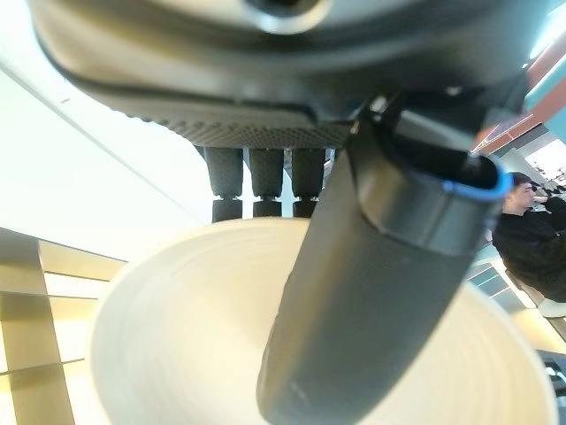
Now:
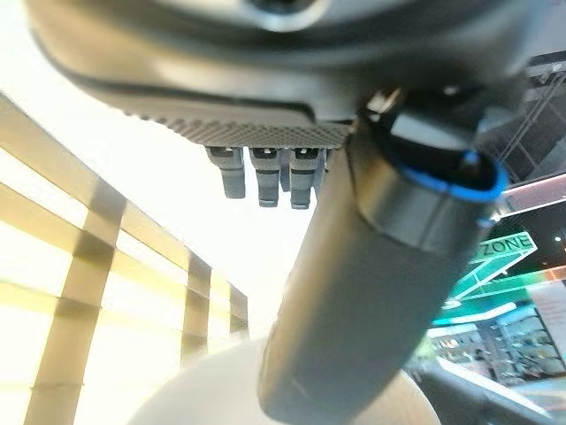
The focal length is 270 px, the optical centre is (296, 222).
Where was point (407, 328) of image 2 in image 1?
on the gripper
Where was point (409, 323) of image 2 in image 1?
on the gripper
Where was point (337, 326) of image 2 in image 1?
on the gripper
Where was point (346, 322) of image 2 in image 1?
on the gripper
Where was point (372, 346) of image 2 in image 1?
on the gripper
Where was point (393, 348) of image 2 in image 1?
on the gripper
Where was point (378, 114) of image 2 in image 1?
on the gripper
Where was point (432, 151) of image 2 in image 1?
on the gripper
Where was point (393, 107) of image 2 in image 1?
on the gripper
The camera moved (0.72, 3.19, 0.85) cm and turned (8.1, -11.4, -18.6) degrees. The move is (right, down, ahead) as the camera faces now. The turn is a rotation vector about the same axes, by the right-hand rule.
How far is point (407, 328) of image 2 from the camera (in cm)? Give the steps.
Match in image 1: it moves with the camera, so can't triangulate
Estimated depth ≈ 5.8 cm
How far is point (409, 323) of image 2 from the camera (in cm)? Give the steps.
Match in image 1: it moves with the camera, so can't triangulate
Estimated depth ≈ 5.7 cm
